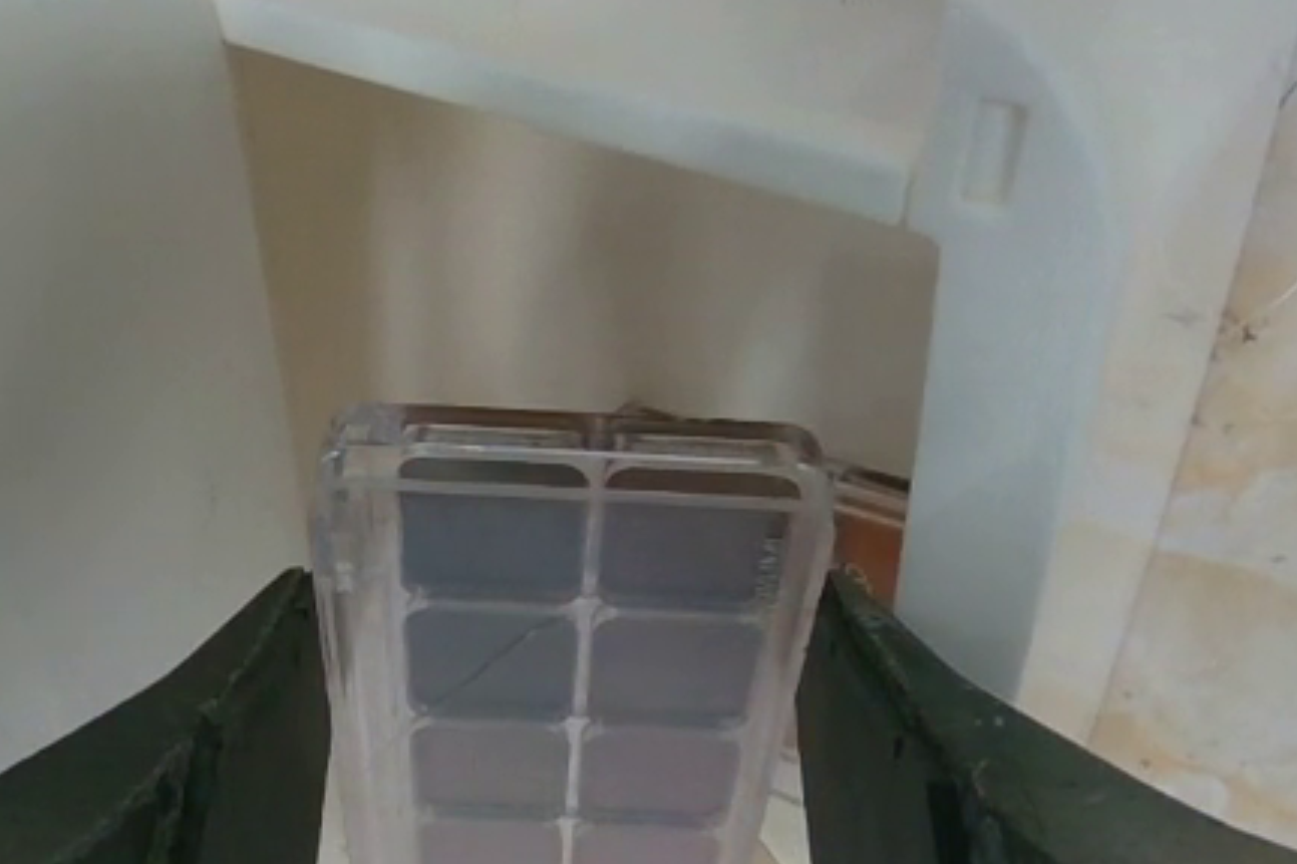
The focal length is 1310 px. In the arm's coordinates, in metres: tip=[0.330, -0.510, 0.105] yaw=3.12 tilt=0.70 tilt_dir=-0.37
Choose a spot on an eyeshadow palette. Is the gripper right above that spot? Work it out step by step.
Eyeshadow palette: pixel (564, 561)
Where the gripper would land: (571, 611)
Error right in the image ≈ 0.003 m
Error up in the image ≈ 0.013 m
Image right, in the arm's axes = (cos(yaw), sin(yaw)) = (cos(3.12), sin(3.12)) = (-1.000, 0.022)
Image up, in the arm's axes = (-sin(yaw), cos(yaw)) = (-0.022, -1.000)
Move = error right * image right + error up * image up = 0.003 * (-1.000, 0.022) + 0.013 * (-0.022, -1.000) = (-0.003, -0.013) m
Target = tip + move = (0.330, -0.510) + (-0.003, -0.013) = (0.327, -0.523) m
Length of the move = sqrt((-0.003)^2 + (-0.013)^2) = 0.013 m
Lined up (within 0.02 m)? 0.013 < 0.02, so yes
